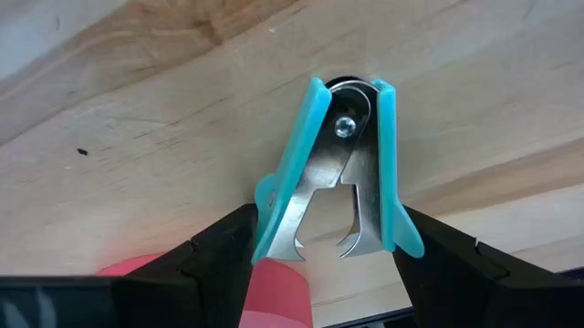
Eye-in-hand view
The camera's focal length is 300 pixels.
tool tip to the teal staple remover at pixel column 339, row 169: 3.1cm
